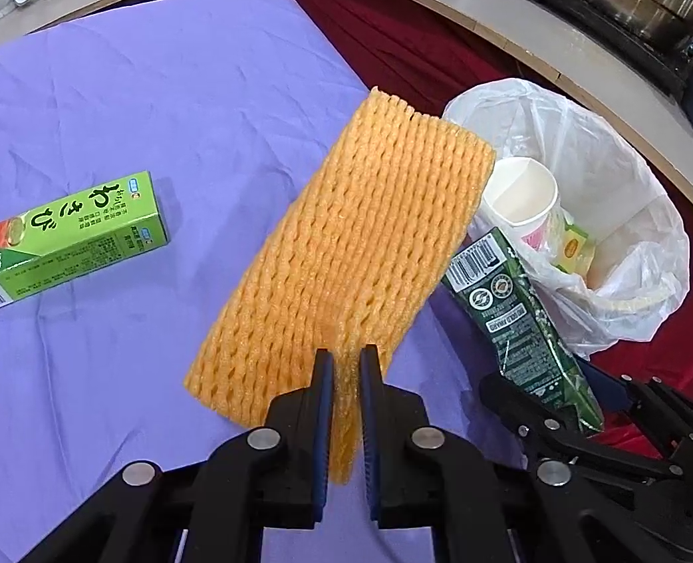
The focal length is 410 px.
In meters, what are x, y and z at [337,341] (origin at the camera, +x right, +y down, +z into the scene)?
(-0.003, 0.019, 0.126)

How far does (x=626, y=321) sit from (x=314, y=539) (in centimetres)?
23.9

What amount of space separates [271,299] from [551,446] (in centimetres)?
12.0

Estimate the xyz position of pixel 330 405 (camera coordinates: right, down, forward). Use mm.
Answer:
(-4, 30, 96)

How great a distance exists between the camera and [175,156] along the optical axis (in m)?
0.265

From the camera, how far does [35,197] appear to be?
22.6cm

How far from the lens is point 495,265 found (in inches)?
7.93

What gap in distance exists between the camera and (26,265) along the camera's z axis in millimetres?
178

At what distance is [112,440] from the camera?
6.76 inches

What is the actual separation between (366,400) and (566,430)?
0.103 metres

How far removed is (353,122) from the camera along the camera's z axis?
0.466 ft

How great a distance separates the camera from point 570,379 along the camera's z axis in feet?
0.552

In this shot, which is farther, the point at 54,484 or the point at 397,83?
the point at 397,83

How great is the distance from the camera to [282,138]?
291 millimetres

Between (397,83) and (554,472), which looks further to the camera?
(397,83)

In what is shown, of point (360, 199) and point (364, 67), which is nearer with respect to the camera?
point (360, 199)

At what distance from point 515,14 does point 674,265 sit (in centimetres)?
38.4
